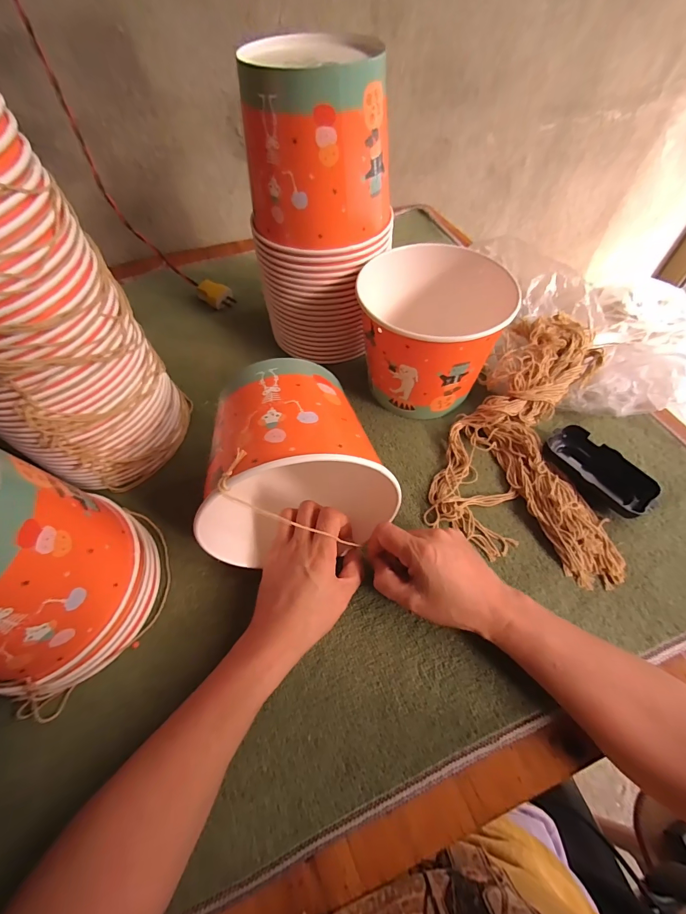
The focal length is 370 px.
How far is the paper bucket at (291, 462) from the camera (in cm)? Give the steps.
Endpoints: (260, 361), (260, 568)
Physical span: about 19.0 cm
Apparent span = 568 - 361 = 207 px
Distance from the camera = focal length * physical span / apparent span = 370 * 19.0 / 207 = 34.0 cm
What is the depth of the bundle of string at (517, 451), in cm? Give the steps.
Endpoints: (566, 316), (566, 574)
Physical span: about 29.6 cm
Apparent span = 574 - 316 = 258 px
Distance from the camera = focal length * physical span / apparent span = 370 * 29.6 / 258 = 42.4 cm
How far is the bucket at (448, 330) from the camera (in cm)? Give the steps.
Endpoints: (438, 243), (438, 418)
Physical span: about 20.8 cm
Apparent span = 418 - 243 = 175 px
Distance from the camera = focal length * physical span / apparent span = 370 * 20.8 / 175 = 44.0 cm
